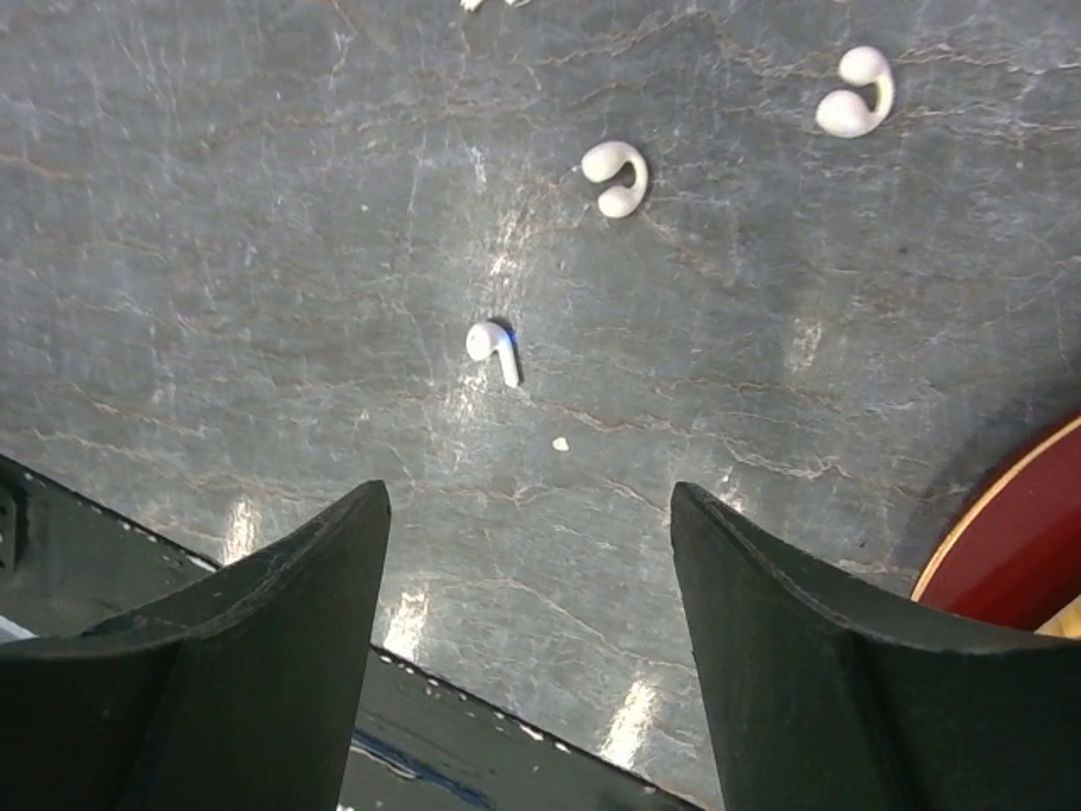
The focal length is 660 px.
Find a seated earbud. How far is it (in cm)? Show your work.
Pixel: (485, 338)
Opposite edges: (470, 330), (517, 364)
Apparent span = sqrt((517 - 470)**2 + (364 - 330)**2) = 58 px
Actual span ~ 2.4 cm
Depth = focal length * actual span / apparent span = 660 * 2.4 / 58 = 27.3 cm
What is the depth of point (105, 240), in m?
0.338
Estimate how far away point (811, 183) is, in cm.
23.9
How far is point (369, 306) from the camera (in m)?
0.304
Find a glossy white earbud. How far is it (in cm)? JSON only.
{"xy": [841, 114], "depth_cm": 22.3}
